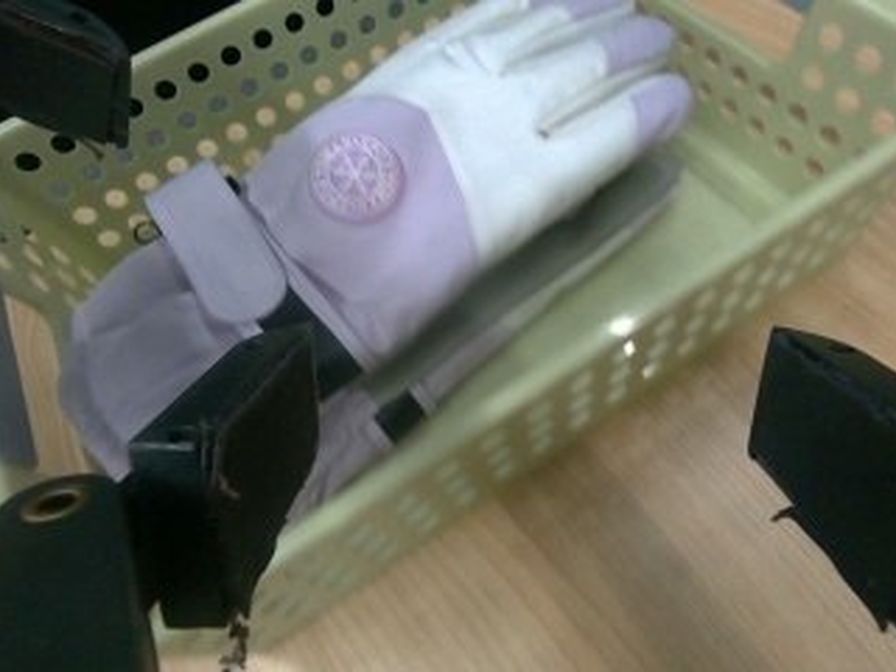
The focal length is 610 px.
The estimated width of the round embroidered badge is 28 millimeters.
